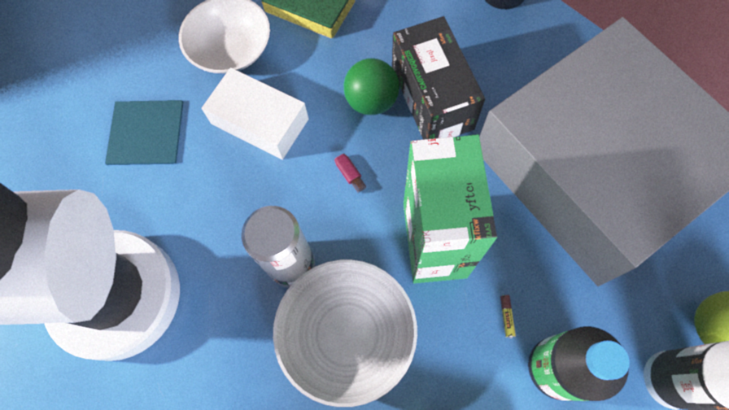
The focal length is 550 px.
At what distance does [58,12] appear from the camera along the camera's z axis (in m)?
0.743

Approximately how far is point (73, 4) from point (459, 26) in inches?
20.67

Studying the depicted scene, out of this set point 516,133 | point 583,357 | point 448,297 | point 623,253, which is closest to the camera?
point 583,357

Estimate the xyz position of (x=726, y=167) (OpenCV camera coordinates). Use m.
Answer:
(0.356, -0.036, 0.537)

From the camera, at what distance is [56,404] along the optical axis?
575 millimetres

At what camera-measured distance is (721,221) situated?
2.030ft

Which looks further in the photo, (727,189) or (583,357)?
(727,189)

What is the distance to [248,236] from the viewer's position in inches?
19.27

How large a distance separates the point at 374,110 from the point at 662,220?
322 mm

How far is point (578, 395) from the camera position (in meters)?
0.473

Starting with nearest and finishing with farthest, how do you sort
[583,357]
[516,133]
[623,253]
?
[583,357]
[623,253]
[516,133]

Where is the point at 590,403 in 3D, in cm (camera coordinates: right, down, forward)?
(23.2, 20.4, 55.9)

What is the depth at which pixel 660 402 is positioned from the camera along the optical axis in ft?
1.816

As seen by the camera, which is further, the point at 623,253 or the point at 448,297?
the point at 448,297

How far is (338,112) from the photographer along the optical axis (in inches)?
26.74

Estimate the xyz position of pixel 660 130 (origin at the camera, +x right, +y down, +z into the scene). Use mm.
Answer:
(300, -75, 553)

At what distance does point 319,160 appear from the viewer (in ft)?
2.160

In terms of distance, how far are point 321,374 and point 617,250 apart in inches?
12.50

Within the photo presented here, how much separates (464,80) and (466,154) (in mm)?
162

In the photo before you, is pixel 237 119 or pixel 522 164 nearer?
pixel 522 164

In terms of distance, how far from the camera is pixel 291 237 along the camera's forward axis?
0.488m

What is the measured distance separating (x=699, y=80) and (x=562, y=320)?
150.3 cm

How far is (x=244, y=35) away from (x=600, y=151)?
1.513ft
